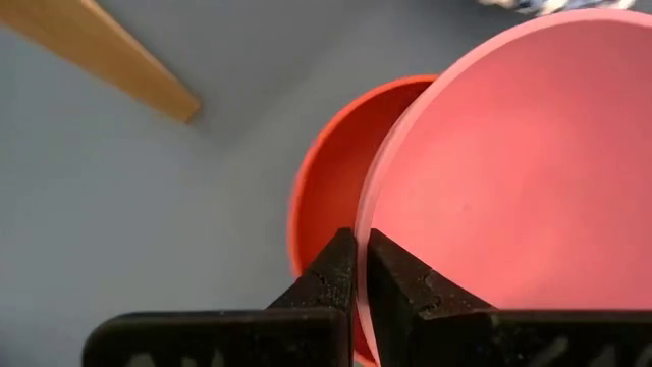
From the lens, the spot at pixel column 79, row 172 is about 22.7 centimeters away.
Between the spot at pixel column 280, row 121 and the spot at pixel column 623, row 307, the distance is 21.4 centimeters.
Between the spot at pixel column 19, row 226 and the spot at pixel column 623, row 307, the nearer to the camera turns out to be the spot at pixel column 623, row 307.
